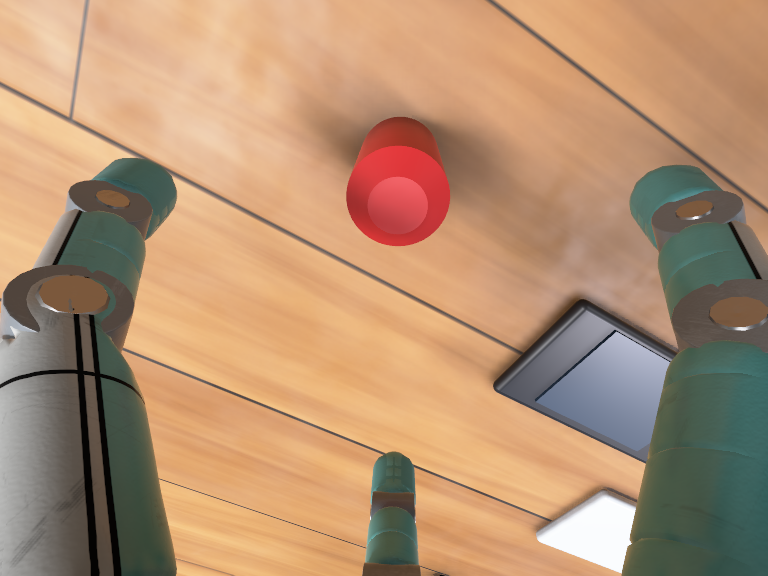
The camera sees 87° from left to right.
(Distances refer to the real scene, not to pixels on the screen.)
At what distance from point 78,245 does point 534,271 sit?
0.641ft

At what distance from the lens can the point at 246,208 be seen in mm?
203

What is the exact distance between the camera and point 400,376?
0.852 ft

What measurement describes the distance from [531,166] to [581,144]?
0.88 inches

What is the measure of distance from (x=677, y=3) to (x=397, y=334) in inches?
7.54

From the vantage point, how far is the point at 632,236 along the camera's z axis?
202 millimetres

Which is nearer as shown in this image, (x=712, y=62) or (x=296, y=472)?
(x=712, y=62)

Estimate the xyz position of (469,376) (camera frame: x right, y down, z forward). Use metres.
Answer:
(0.054, 0.056, 0.257)

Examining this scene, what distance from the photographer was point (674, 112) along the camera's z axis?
0.172 meters

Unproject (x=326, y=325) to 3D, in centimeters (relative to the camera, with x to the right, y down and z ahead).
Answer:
(-3.4, 2.2, 24.0)

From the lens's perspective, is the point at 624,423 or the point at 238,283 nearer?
the point at 238,283

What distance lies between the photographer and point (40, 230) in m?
0.215

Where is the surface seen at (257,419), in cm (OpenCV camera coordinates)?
(-9.0, 9.4, 28.8)

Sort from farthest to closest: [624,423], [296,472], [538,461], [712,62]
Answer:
1. [296,472]
2. [538,461]
3. [624,423]
4. [712,62]

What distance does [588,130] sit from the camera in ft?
0.581

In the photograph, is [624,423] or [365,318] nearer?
[365,318]

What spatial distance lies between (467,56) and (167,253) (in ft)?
0.583

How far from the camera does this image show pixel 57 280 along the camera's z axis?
0.220 feet

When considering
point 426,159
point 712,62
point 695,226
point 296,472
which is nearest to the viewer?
point 695,226

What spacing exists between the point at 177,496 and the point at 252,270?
0.247 metres

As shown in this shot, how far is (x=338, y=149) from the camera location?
0.610 feet

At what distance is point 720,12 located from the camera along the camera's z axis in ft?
0.502

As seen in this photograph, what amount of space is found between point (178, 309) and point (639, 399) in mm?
283
